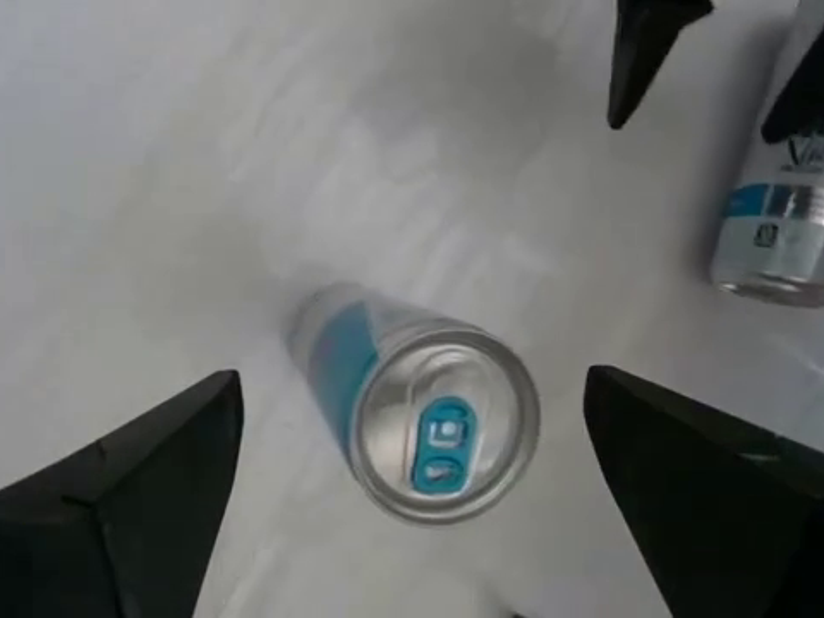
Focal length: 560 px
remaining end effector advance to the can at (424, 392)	1.2 inches.
